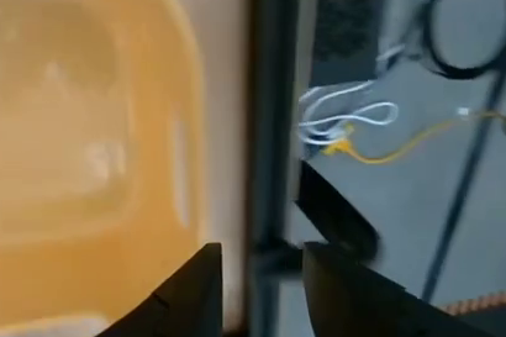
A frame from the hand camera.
Centering the claw on the yellow bin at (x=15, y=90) means moving it 0.093 m to the left and 0.037 m up.
Along the gripper's pointing direction, the yellow bin lies ahead of the fingertips by 0.067 m.
